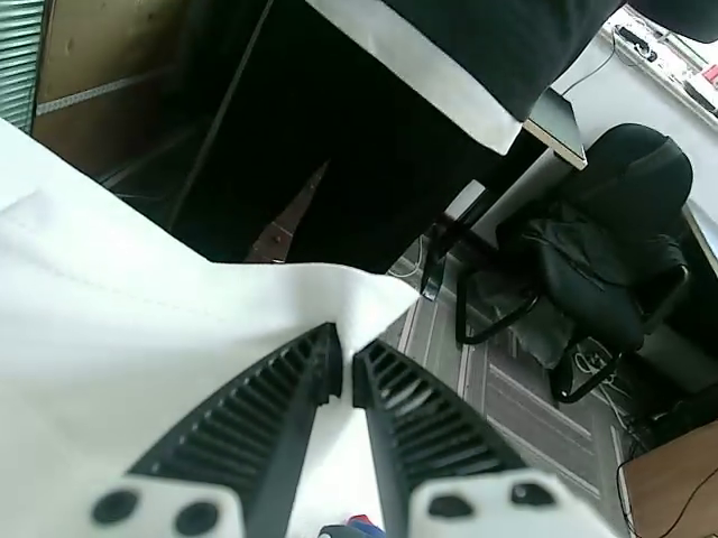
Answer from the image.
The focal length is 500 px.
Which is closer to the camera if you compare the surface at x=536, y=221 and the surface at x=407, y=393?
the surface at x=407, y=393
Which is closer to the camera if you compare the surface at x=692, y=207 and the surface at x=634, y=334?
the surface at x=634, y=334
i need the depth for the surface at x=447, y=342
1.62 m
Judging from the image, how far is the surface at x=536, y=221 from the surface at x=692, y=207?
0.64 m
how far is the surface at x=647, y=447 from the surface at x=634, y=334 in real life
0.54 m
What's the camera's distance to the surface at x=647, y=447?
1.79 m
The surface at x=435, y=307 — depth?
1.72 m
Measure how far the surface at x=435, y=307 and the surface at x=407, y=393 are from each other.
1.63 m
